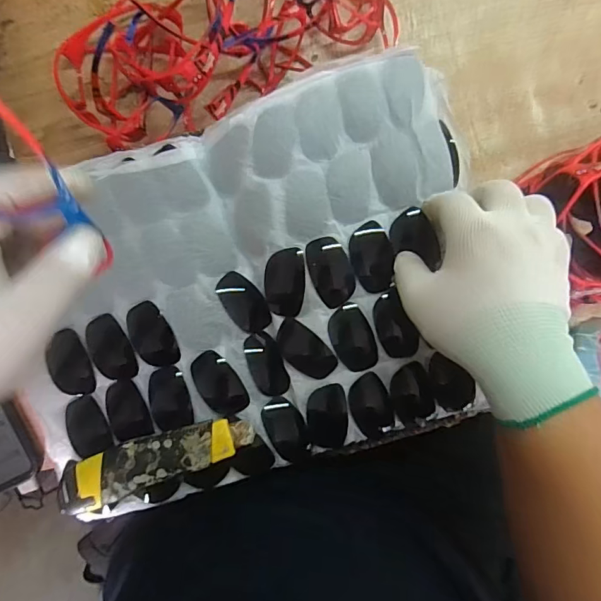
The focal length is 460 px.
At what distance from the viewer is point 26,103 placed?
45.9 cm

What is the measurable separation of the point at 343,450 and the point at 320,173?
0.263 meters

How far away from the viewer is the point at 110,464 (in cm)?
35.4

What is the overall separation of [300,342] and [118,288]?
0.526 feet

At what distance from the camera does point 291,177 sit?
35.9cm

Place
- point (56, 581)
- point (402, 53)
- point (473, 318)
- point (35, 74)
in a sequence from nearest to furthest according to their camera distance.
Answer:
point (473, 318), point (402, 53), point (35, 74), point (56, 581)

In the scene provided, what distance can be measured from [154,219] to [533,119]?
391 millimetres

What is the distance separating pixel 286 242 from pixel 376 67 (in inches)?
5.86

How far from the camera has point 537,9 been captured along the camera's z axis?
0.476m

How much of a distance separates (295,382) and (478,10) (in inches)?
16.27

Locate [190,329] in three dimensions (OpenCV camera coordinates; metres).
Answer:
(-0.091, 0.023, 0.370)

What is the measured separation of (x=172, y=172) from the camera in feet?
1.172

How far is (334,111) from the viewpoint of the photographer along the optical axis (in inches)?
14.01

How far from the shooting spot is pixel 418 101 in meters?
0.359

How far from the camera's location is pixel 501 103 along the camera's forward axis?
0.482 meters

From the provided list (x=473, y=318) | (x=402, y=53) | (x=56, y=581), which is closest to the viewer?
(x=473, y=318)

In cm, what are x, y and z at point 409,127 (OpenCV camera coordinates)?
(8.1, -13.2, 35.6)

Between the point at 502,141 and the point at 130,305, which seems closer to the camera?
the point at 130,305

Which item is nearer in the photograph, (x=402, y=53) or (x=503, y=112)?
(x=402, y=53)

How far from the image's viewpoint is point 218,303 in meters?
0.373

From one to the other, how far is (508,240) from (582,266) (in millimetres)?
223

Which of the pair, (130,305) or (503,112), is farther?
(503,112)

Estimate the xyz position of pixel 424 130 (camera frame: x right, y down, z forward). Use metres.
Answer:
(0.093, -0.130, 0.359)
